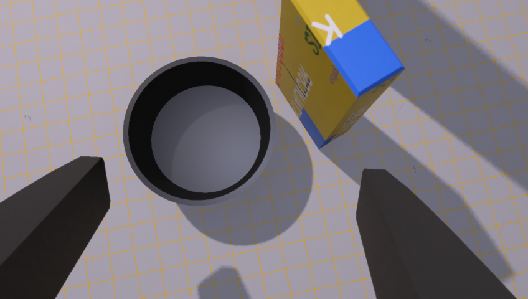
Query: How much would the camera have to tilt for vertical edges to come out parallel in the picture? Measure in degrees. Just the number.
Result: 80
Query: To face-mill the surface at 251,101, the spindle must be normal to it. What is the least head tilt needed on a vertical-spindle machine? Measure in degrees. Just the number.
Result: 75
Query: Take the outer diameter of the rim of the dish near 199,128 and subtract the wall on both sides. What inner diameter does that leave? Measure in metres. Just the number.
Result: 0.047
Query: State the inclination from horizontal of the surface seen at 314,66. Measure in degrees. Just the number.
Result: 90
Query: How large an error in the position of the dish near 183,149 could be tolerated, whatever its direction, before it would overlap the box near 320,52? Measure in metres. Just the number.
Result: 0.008
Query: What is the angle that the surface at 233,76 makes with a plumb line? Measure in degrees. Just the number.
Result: 12
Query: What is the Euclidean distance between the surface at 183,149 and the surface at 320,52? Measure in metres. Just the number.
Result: 0.075
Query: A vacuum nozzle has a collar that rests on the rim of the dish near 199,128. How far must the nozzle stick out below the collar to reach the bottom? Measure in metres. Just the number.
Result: 0.015
